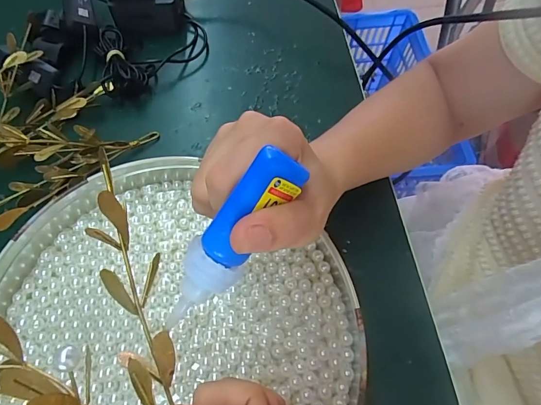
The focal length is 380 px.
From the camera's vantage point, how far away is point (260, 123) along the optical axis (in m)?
0.19

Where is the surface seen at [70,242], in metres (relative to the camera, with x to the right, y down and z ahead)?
(-0.174, 0.034, 0.312)

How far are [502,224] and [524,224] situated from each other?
0.080ft

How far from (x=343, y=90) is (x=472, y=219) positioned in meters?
0.18

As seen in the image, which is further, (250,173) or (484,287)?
(484,287)

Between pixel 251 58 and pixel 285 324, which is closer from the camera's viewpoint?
pixel 285 324

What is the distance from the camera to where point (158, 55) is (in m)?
0.43

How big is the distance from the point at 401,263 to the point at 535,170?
0.386ft

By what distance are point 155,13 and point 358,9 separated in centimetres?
135.4

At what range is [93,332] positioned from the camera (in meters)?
0.28

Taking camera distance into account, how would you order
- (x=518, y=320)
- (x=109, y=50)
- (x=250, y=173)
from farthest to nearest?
(x=109, y=50) → (x=518, y=320) → (x=250, y=173)

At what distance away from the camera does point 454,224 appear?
16.06 inches

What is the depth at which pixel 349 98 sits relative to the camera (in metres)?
0.40

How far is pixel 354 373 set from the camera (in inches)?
10.95

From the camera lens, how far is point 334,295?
0.30 m

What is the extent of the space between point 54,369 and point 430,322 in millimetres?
290

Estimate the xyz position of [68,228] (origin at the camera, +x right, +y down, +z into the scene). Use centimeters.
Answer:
(-18.0, 2.3, 32.0)

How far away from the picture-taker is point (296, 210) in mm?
176

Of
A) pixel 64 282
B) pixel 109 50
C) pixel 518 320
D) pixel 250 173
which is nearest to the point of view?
pixel 250 173

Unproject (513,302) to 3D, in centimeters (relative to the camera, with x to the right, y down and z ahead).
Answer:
(16.6, 6.9, 29.0)

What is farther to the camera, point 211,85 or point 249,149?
point 211,85

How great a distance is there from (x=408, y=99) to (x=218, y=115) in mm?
180

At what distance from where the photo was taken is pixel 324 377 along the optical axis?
277 millimetres
